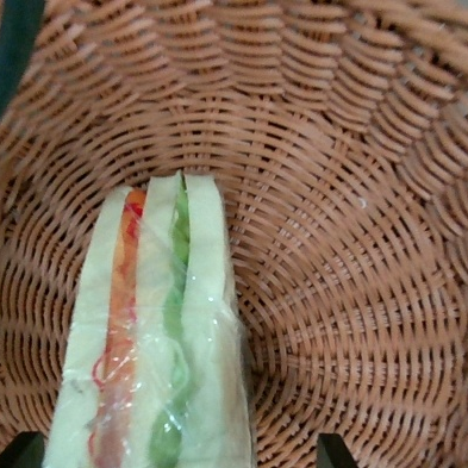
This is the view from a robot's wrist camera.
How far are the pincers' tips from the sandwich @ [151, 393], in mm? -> 44 millimetres
